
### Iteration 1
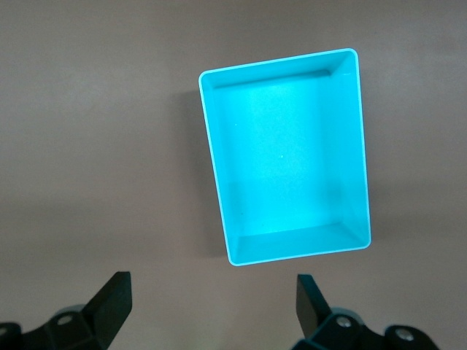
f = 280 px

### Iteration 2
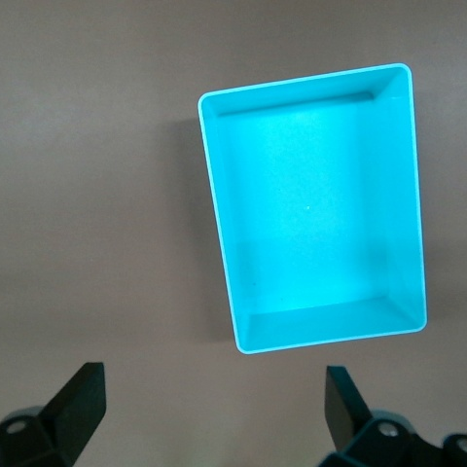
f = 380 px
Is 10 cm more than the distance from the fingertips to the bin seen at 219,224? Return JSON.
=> {"answer": false}
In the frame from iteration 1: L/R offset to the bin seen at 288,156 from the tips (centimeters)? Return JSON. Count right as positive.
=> {"right_cm": 11.7}
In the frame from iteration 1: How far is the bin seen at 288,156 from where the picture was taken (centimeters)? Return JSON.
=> {"answer_cm": 54.5}
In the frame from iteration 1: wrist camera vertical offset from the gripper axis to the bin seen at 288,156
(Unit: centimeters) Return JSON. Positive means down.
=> {"down_cm": -5.3}
